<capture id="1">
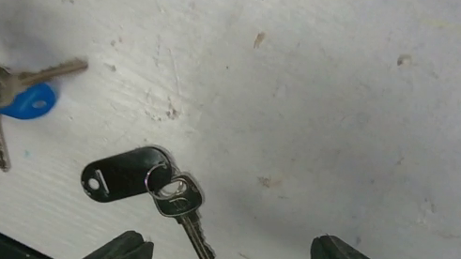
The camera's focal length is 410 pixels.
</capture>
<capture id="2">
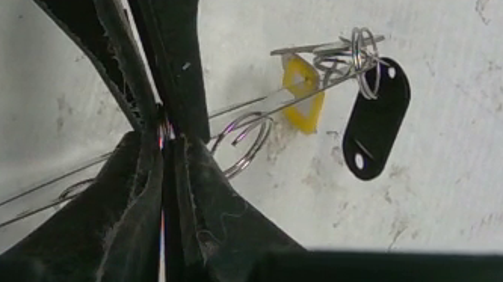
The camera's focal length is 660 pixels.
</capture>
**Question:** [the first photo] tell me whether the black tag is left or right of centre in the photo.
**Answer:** left

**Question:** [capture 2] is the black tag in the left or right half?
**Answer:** right

